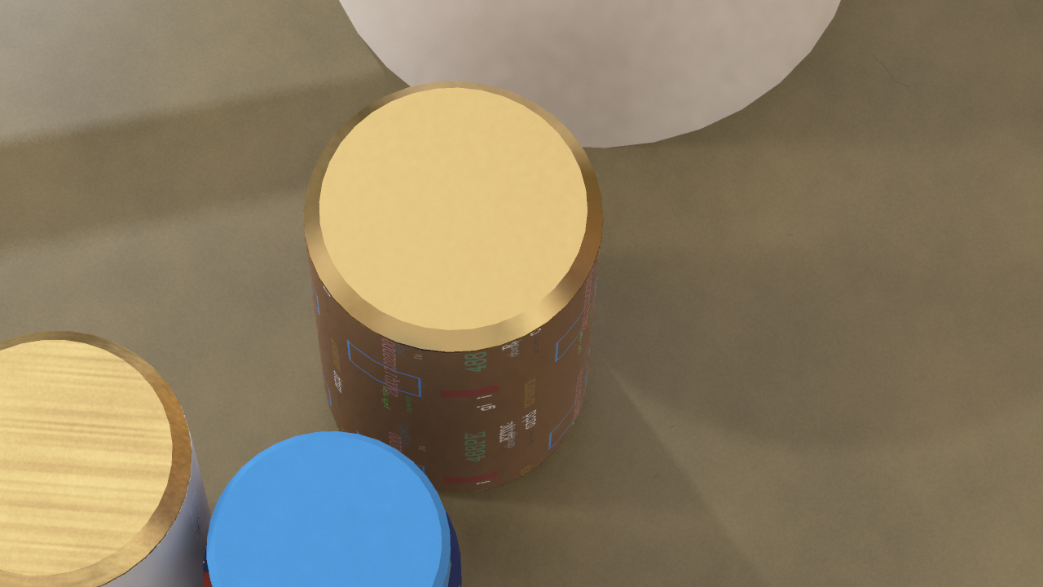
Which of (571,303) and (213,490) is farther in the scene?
(213,490)

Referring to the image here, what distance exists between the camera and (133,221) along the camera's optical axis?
79.4 centimetres

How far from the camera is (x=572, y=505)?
761 millimetres

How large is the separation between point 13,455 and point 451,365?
109mm

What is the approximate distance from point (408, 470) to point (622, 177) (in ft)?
0.609

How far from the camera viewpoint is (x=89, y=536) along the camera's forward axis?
0.627 metres

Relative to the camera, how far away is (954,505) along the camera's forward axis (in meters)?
0.763

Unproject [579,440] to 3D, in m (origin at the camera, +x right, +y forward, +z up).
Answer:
(0.016, 0.769, -0.041)

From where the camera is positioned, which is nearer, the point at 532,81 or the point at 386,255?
the point at 386,255

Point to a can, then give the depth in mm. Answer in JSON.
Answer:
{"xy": [455, 279], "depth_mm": 668}

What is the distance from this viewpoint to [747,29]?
29.95 inches

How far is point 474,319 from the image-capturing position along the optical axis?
0.663 meters

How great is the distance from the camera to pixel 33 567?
2.047ft

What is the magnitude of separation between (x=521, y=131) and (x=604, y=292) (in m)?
0.113

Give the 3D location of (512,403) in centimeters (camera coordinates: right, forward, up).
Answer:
(-0.2, 70.4, -2.8)

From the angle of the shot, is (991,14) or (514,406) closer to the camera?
(514,406)

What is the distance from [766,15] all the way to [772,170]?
2.41 inches

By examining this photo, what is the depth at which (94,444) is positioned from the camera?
636 millimetres
